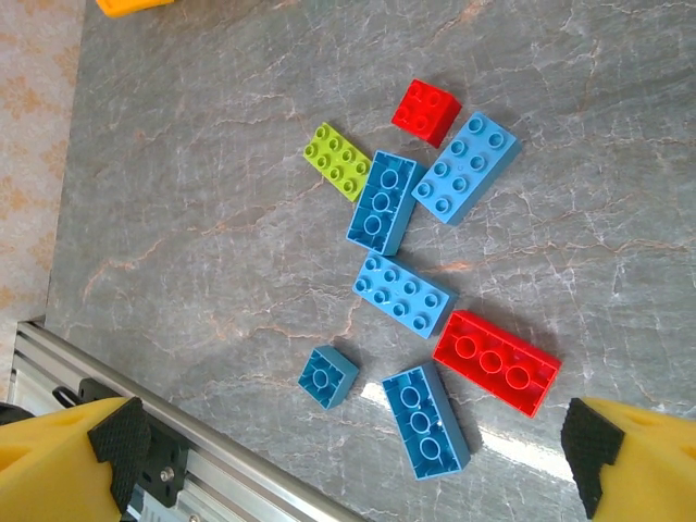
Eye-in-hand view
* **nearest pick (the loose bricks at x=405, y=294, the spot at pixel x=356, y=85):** the loose bricks at x=405, y=294
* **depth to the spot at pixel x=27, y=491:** 6.1 centimeters
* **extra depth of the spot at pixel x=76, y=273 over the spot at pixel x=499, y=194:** 28.3 centimeters
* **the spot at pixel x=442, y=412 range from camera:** 25.6 centimeters
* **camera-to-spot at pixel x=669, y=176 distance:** 21.7 centimeters
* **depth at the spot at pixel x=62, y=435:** 7.2 centimeters
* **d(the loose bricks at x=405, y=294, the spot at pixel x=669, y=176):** 15.5 centimeters
